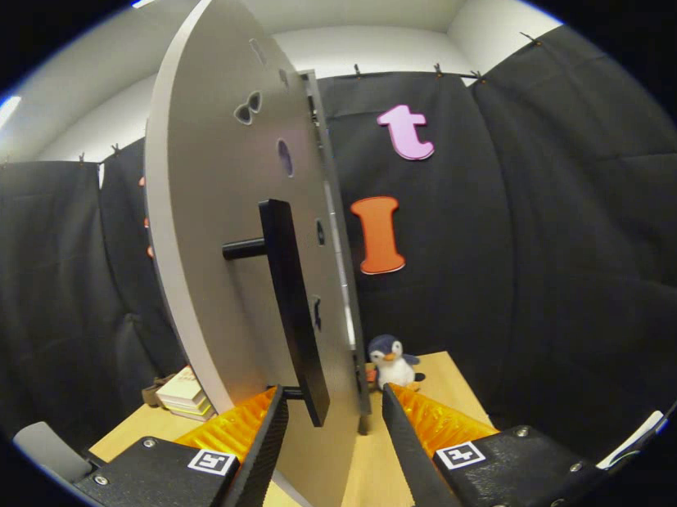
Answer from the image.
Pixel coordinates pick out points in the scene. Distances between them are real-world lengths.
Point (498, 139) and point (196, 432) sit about 120.4 centimeters from each other.
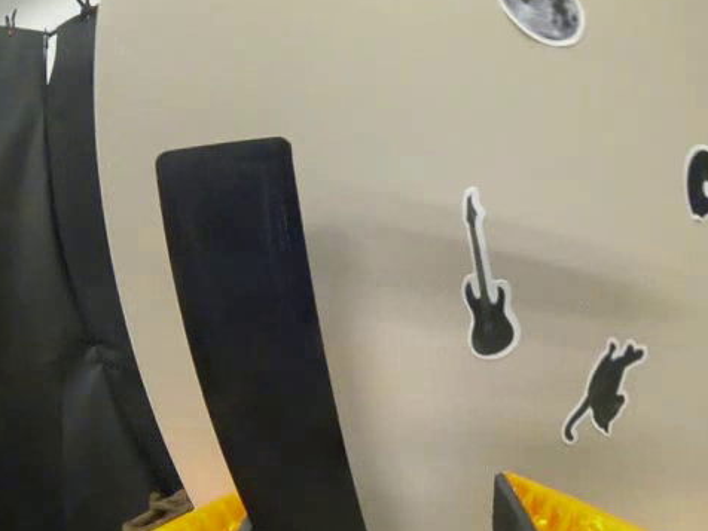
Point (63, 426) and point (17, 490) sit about 21.5 centimeters from each other.
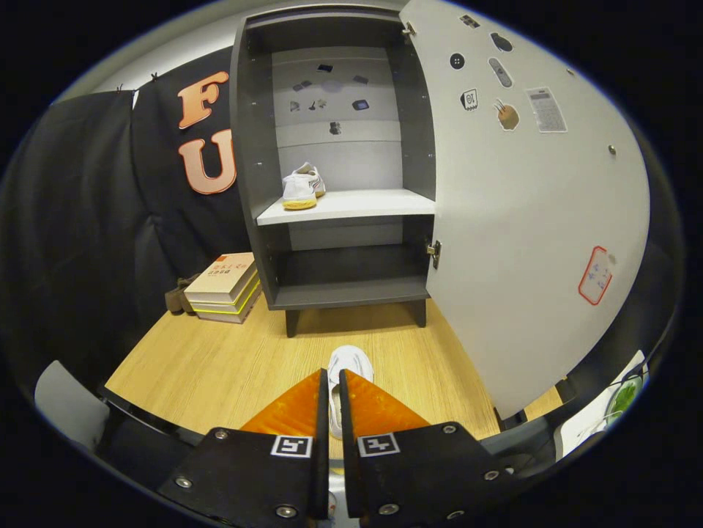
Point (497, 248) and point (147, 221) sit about 118.6 centimeters from each other.
